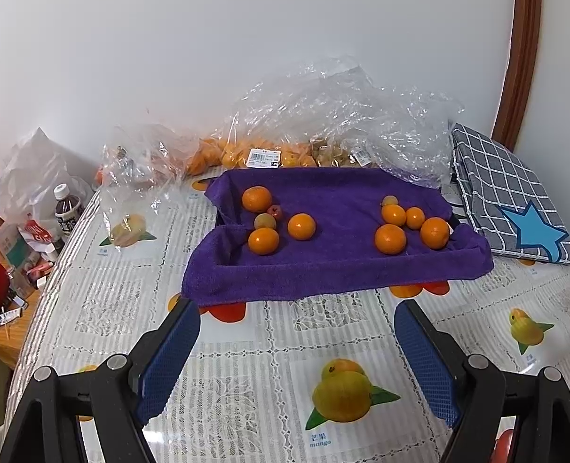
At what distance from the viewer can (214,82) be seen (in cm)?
50.5

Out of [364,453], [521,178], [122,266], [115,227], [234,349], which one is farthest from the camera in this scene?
[521,178]

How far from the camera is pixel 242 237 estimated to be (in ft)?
1.18

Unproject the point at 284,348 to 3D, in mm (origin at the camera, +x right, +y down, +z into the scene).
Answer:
(-1, 111, 258)

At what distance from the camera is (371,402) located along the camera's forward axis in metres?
0.21

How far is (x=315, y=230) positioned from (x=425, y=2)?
55.1 cm

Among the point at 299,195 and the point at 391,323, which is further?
the point at 299,195

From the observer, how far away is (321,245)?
362 mm

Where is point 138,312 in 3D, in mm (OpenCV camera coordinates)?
(-160, 88, 277)

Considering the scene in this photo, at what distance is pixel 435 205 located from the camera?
15.89 inches

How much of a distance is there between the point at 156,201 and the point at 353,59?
460 millimetres

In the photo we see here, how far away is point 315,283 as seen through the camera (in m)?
0.30

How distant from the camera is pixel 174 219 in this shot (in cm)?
40.3

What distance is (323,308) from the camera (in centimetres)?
29.6

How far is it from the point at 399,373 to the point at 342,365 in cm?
5.6

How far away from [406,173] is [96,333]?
49.4 centimetres

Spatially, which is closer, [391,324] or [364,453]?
[364,453]

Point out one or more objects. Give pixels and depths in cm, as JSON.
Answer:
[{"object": "bottle", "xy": [67, 209], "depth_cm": 41.5}, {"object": "blue star", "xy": [537, 229], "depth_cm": 36.4}, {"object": "purple towel", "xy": [340, 266], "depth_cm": 29.4}, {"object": "fruit-print tablecloth", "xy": [255, 369], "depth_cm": 24.0}]
